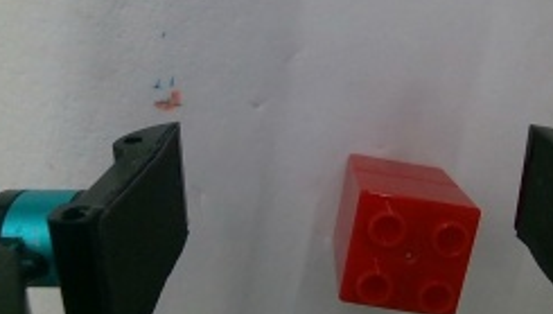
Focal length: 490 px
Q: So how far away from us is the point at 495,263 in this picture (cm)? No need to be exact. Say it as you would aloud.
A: Seventeen centimetres.
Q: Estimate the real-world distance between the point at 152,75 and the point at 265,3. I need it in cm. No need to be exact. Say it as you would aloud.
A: Four centimetres.
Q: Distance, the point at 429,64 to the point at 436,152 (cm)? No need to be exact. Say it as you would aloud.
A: Three centimetres.
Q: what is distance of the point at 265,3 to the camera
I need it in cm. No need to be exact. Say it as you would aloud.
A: Fifteen centimetres.
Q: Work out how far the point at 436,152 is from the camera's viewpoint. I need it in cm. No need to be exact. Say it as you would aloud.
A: Sixteen centimetres.
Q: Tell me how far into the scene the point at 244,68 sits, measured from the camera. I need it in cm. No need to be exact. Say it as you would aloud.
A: Sixteen centimetres.
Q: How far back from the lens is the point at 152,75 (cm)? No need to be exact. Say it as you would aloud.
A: Sixteen centimetres.
